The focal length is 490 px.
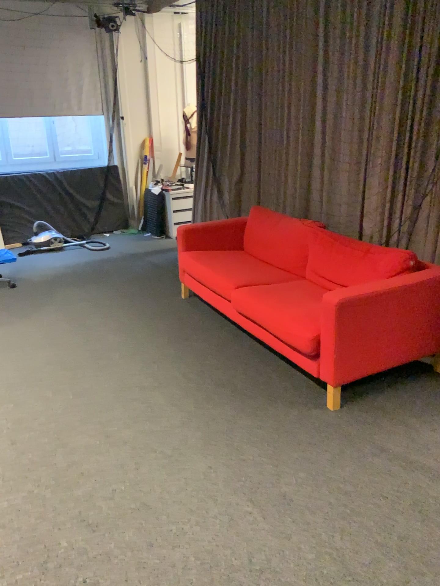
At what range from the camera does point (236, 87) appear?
4754 mm

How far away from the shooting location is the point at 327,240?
3371mm

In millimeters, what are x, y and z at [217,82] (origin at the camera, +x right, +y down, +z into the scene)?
(-13, -2076, 4957)

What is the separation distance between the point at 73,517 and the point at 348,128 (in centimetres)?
306

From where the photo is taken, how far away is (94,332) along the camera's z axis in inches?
142

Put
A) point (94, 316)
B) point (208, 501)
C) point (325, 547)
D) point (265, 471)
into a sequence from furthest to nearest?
point (94, 316) → point (265, 471) → point (208, 501) → point (325, 547)

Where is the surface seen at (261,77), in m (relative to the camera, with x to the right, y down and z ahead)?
(0.38, -1.90, 4.43)

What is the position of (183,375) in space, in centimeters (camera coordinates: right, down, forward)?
(-22, 54, 298)

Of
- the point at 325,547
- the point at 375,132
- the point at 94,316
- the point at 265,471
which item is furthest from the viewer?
the point at 94,316

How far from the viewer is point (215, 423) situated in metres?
2.50

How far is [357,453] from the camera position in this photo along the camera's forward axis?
2.24 m

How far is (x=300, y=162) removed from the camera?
416 centimetres

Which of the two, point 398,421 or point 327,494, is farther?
point 398,421

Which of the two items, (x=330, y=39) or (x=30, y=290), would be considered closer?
(x=330, y=39)

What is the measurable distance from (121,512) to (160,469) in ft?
0.93

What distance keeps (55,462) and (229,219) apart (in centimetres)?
266

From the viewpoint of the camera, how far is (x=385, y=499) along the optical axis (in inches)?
77.6

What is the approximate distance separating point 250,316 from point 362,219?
1.15 meters

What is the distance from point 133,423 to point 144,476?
41 cm

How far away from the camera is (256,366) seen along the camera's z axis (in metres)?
3.06

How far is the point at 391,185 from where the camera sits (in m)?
3.22

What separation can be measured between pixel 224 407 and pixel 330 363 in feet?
2.02

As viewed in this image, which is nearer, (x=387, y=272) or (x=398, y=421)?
(x=398, y=421)
